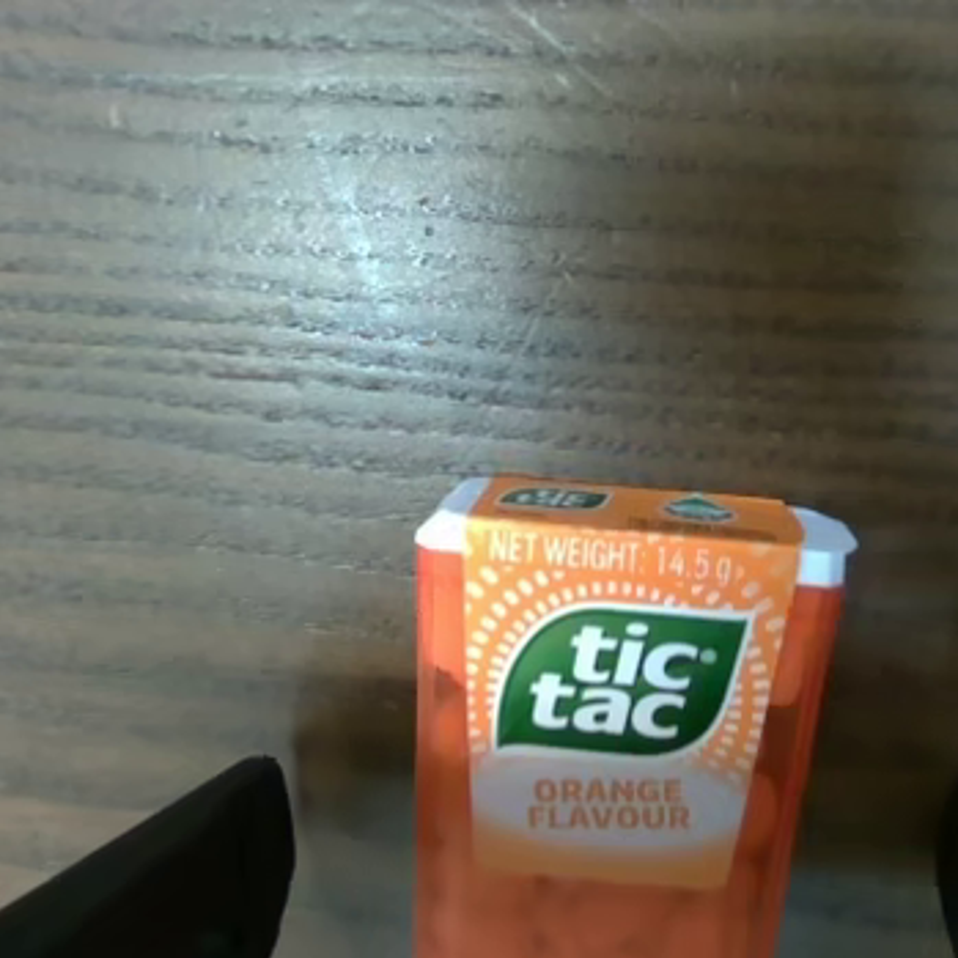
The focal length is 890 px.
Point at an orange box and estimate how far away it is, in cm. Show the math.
Location: (629, 608)
Endpoints: (417, 732), (812, 735)
Apparent span = √((812 − 417)² + (735 − 732)²) = 395 px
Physical span ≈ 3.6 cm
Distance from the camera = focal length × physical span / apparent span = 890 × 3.6 / 395 = 8.1 cm
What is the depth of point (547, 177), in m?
0.085
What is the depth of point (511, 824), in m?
0.083
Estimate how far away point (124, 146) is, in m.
0.085
